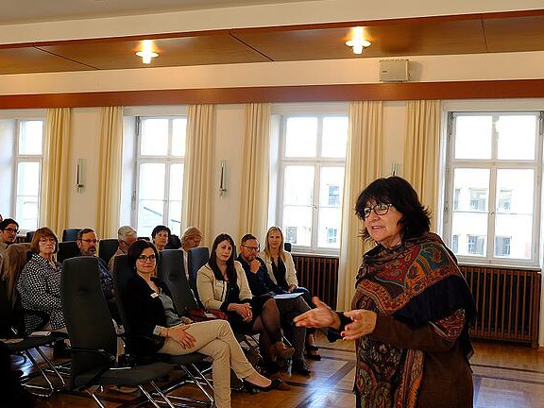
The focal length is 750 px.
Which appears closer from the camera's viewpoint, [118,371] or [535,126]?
[118,371]

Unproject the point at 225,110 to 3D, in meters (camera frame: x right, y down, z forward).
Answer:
(-0.63, -1.26, 10.06)

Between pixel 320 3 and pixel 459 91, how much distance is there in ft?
6.83

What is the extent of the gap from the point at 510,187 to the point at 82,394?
230 inches

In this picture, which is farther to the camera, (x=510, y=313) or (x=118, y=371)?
(x=510, y=313)

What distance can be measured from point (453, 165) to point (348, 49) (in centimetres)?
197

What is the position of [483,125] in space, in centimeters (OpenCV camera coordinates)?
(259, -97, 932)

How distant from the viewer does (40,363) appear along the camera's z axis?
271 inches

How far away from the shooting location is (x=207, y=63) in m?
9.98

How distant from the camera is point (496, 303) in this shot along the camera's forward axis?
350 inches

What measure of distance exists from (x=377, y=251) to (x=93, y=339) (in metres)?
2.58

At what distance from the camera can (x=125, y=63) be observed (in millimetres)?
10139

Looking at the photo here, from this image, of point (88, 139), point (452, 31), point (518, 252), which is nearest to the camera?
point (452, 31)

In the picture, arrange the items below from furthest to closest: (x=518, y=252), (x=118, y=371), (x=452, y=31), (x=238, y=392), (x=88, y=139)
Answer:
(x=88, y=139)
(x=518, y=252)
(x=452, y=31)
(x=238, y=392)
(x=118, y=371)

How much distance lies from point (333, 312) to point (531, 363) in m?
6.07

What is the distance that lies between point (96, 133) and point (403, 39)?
480cm

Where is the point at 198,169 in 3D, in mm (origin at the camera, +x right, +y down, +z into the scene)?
(-994, -468, 10159)

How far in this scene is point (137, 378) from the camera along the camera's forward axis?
4634 millimetres

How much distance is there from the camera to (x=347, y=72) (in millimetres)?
9445

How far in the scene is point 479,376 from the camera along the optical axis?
23.7ft

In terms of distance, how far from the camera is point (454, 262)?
8.65 ft

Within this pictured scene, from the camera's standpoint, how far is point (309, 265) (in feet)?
31.9
